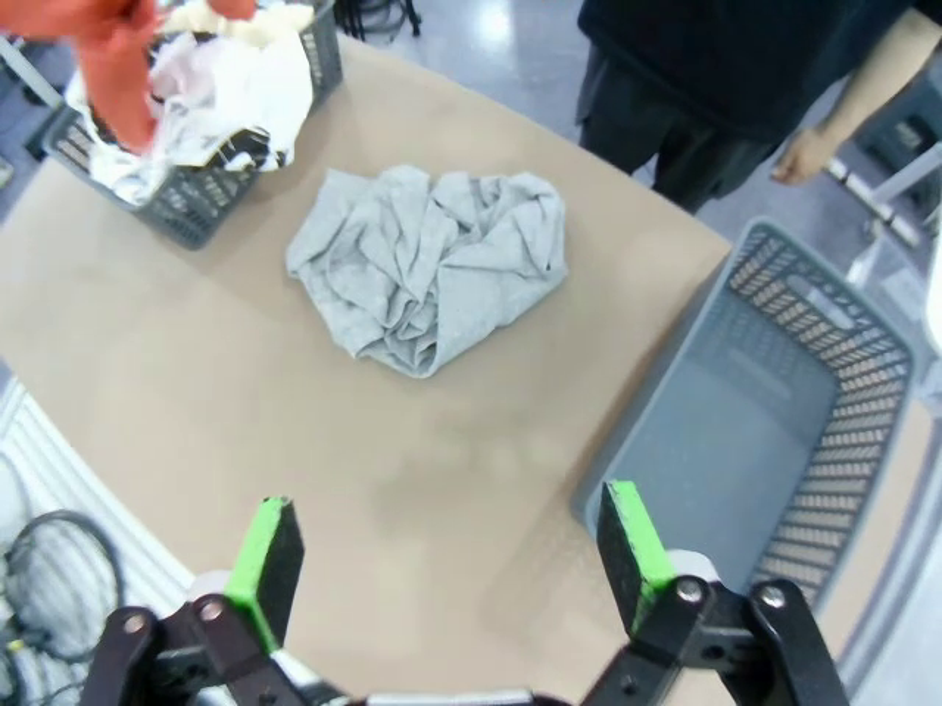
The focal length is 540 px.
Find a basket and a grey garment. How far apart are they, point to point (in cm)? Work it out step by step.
Basket: pixel (195, 199), depth ≈ 46.1 cm
Grey garment: pixel (414, 265), depth ≈ 47.1 cm
Difference across the image ≈ 23.1 cm
Depth difference = 47.1 − 46.1 = 1.0 cm
Distance = √(difference across the image² + depth difference²) = √(23.1² + 1.0²) = 23.1 cm
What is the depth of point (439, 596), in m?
0.456
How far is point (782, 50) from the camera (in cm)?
47.0
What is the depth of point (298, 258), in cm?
49.9
